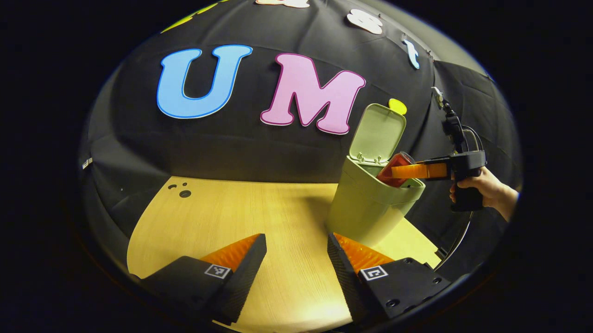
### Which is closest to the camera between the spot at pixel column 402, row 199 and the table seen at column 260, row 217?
spot at pixel column 402, row 199

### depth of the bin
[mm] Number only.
291

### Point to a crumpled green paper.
No crumpled green paper in this image

